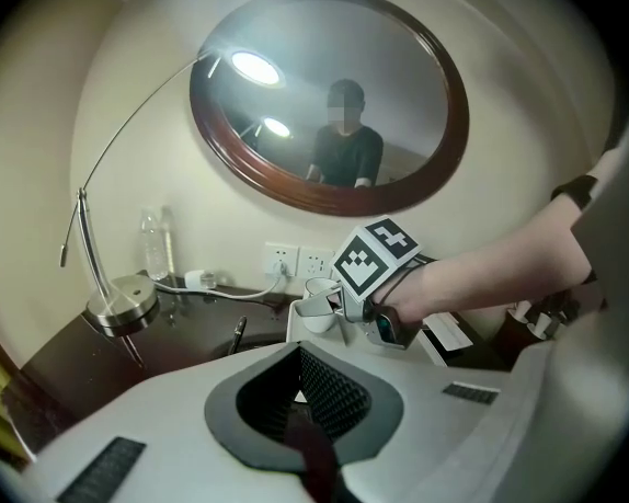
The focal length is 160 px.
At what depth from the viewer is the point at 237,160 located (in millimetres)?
336

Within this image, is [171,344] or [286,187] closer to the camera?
[171,344]

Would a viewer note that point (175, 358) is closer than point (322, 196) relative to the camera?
Yes

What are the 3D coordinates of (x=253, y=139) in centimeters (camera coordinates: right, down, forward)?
(-14.0, -26.9, 33.9)

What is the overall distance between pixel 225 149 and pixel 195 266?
0.345m

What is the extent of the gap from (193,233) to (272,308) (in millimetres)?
309

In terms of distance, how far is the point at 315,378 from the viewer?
0.082m

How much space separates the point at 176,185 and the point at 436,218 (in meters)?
0.758

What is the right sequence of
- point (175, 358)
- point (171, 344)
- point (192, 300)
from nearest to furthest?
point (175, 358) < point (171, 344) < point (192, 300)

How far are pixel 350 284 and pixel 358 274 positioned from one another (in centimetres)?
1.7

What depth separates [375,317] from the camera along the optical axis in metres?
0.185

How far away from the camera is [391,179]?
390 millimetres

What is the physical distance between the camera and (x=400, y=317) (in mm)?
179

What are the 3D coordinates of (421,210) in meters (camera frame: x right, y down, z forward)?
(0.309, -0.119, 0.436)

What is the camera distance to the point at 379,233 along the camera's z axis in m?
0.180

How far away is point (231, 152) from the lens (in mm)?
330

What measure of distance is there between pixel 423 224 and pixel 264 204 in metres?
0.453

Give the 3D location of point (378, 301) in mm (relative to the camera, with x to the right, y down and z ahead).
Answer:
(76, 59, 185)

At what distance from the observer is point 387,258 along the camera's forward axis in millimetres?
160

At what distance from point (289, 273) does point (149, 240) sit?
0.413 meters

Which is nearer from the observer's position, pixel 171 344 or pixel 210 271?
pixel 171 344

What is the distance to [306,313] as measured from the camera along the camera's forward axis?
0.263 meters

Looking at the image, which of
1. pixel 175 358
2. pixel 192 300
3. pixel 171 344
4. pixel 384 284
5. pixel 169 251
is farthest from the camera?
pixel 169 251
